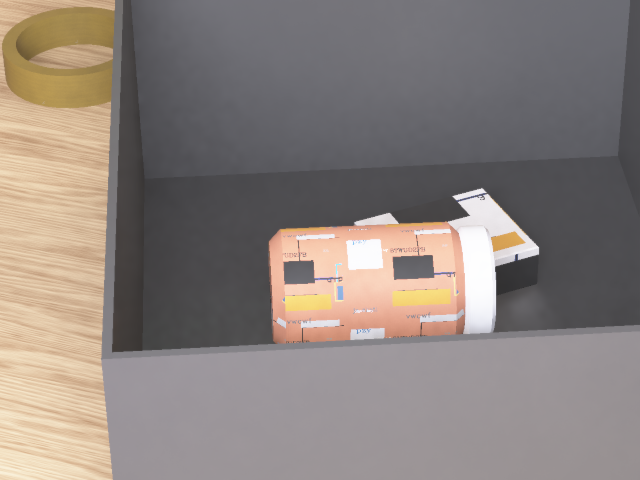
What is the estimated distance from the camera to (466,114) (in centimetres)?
123.1

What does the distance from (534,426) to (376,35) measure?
0.398m

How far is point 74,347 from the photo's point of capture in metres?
1.108

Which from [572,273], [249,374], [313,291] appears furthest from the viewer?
[572,273]

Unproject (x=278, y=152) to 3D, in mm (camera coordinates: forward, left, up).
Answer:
(1237, 25, 53)

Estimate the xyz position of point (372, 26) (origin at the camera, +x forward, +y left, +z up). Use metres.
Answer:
(1.192, -0.031, 0.125)

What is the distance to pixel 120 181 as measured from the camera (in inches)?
37.70

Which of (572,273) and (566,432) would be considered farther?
(572,273)

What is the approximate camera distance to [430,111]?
1.228 m

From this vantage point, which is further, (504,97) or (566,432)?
(504,97)

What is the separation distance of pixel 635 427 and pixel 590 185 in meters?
0.386

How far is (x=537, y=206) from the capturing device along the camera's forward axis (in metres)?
1.210

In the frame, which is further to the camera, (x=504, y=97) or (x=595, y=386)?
(x=504, y=97)

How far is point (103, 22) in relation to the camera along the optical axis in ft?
4.510

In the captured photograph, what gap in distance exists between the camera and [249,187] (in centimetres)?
123.2

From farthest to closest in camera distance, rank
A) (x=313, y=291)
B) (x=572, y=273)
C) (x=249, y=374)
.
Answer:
1. (x=572, y=273)
2. (x=313, y=291)
3. (x=249, y=374)

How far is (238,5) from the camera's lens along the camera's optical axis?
3.868 feet

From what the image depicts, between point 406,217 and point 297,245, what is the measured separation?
0.564 ft

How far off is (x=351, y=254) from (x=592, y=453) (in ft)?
0.595

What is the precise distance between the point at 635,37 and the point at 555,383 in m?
0.393

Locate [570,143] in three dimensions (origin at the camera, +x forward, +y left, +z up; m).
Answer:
(1.247, -0.154, 0.059)

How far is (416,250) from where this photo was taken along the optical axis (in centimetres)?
99.4

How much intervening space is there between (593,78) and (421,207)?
145 millimetres
